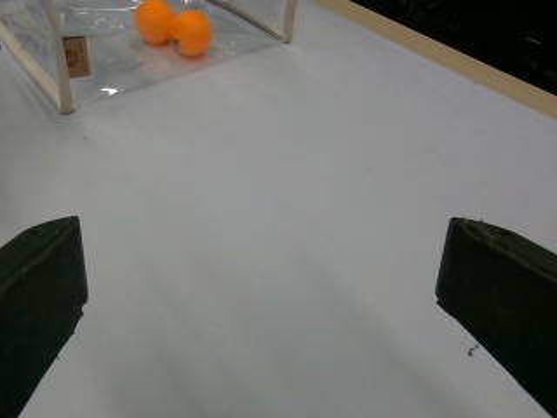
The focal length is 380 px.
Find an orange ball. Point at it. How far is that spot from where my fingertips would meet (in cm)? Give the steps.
Where the fingertips would meet: at (259, 230), depth ≈ 11.2 cm
Orange ball: at (190, 30), depth ≈ 35.0 cm
Ahead = object depth - fingertip depth = 35.0 - 11.2 = 23.8 cm
Right of the fingertips ≈ -4.5 cm
Down from the fingertips ≈ -17.2 cm
Straight-line distance = sqrt(ahead^2 + right^2 + down^2) = sqrt(23.8^2 + (-4.5)^2 + (-17.2)^2) = 29.7 cm
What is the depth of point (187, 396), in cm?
17.4
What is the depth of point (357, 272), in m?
0.223
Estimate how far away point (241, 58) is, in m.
0.379
